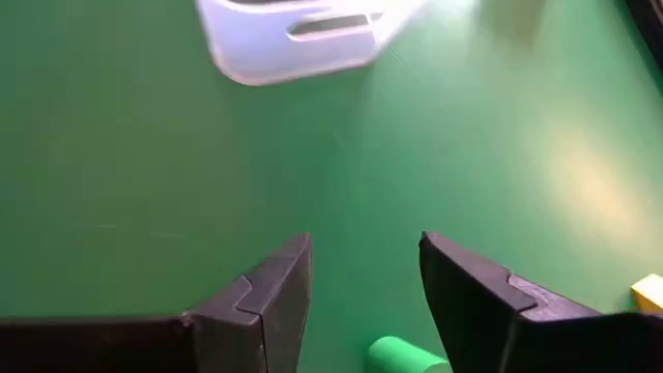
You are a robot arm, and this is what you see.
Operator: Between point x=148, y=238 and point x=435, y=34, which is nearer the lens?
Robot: point x=148, y=238
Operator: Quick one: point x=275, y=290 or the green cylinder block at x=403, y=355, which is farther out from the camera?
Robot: green cylinder block at x=403, y=355
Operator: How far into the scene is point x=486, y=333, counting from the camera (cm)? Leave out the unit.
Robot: 6.7
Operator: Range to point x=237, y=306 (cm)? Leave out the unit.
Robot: 6.1
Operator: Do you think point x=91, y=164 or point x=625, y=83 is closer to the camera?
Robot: point x=91, y=164
